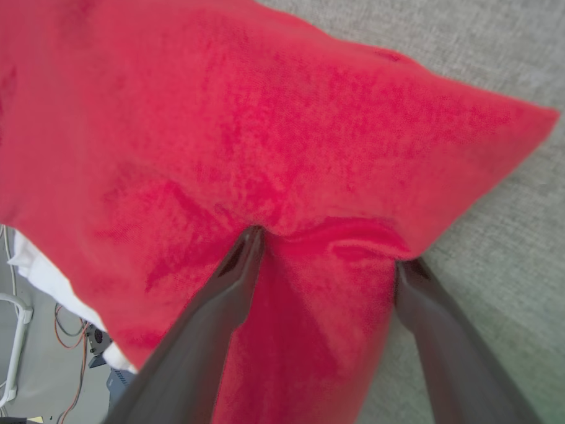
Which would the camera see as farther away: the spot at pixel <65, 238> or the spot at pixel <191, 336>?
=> the spot at pixel <65, 238>
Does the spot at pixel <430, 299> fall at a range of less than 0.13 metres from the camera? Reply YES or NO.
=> YES
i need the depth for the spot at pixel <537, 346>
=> 0.073 metres
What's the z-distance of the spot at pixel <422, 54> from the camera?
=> 0.087 metres
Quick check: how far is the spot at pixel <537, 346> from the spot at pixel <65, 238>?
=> 0.189 metres
